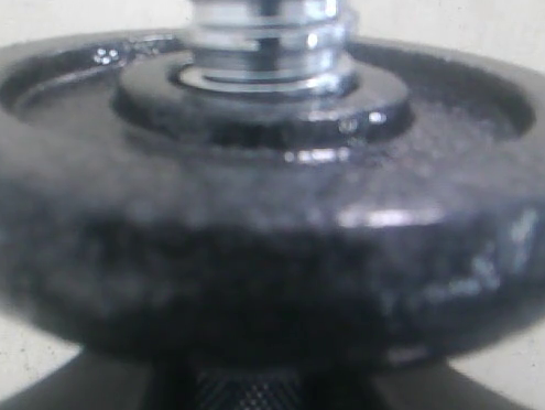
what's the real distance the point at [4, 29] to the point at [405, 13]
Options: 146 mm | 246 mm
146 mm
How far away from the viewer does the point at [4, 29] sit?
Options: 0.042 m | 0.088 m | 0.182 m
0.182 m
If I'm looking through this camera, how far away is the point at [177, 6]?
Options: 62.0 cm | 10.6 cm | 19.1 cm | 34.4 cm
19.1 cm
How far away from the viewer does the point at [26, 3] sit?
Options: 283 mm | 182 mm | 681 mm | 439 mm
182 mm
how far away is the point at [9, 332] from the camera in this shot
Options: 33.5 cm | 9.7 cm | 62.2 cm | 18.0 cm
18.0 cm
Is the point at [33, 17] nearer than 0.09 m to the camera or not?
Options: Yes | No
No
